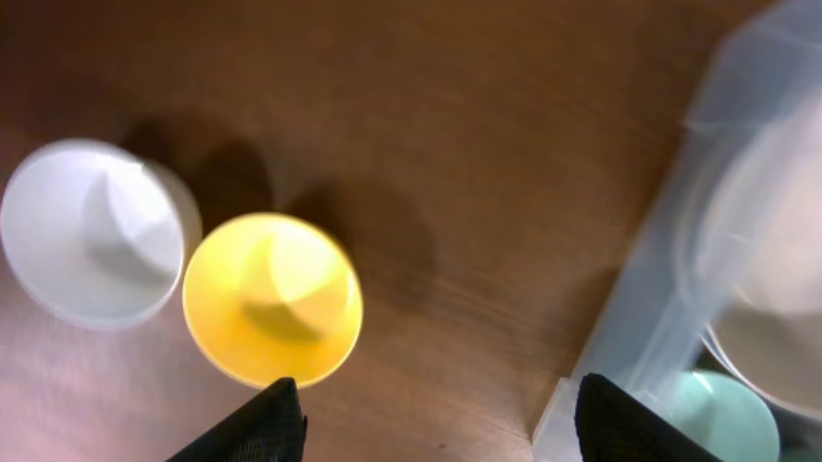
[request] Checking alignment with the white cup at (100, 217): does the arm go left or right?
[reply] Left.
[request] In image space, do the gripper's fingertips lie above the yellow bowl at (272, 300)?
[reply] No.
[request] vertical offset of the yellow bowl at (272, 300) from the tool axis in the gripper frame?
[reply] Down 118 millimeters.
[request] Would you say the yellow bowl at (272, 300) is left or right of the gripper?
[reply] Left.
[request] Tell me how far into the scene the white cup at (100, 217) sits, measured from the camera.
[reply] 331 millimeters.
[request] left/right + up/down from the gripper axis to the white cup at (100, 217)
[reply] Left 256 millimeters, down 58 millimeters.
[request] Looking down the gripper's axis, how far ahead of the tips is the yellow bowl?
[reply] 215 millimeters.
